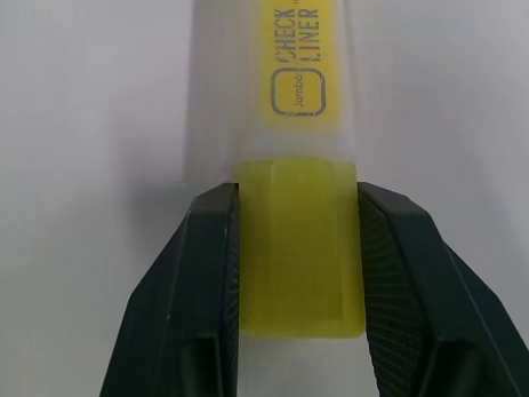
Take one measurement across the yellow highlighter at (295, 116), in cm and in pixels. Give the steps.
True size: about 2.2 cm
Edges: (247, 118), (351, 115)
Apparent size = sqrt((351 - 247)^2 + (118 - 115)^2) = 104 px
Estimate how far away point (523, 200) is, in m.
0.116
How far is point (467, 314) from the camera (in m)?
0.062
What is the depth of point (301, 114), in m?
0.095
